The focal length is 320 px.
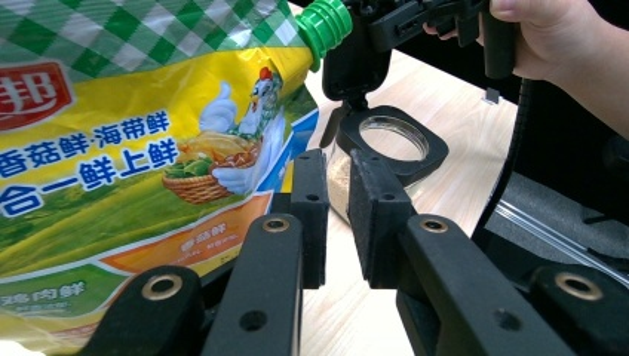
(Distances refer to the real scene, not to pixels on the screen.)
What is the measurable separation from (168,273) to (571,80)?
1.172ft

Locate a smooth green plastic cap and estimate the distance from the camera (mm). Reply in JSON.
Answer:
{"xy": [324, 24], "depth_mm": 110}

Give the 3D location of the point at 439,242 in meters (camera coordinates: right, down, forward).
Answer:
(0.027, 0.014, 0.069)

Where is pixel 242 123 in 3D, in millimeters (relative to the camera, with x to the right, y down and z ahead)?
(-23, -18, 105)

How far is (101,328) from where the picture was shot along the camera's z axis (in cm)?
5.0

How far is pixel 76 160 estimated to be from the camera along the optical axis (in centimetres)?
8.2

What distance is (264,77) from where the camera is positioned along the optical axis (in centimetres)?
10.2

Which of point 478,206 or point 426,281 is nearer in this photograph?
point 426,281

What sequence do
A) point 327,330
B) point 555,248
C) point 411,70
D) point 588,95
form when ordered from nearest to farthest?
point 327,330 < point 588,95 < point 411,70 < point 555,248

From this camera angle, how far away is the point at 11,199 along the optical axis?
0.077 m

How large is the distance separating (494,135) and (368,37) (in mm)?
293

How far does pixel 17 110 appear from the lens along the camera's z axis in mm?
68

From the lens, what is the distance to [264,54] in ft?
0.329

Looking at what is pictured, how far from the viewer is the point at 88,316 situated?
4.32 inches

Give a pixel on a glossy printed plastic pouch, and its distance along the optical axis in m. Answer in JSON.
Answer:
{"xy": [140, 140], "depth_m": 0.091}

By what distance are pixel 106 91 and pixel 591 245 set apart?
164.8 cm

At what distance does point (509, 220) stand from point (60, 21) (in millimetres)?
1467

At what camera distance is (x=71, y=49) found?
2.60 inches

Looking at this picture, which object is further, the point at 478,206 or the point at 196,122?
the point at 478,206
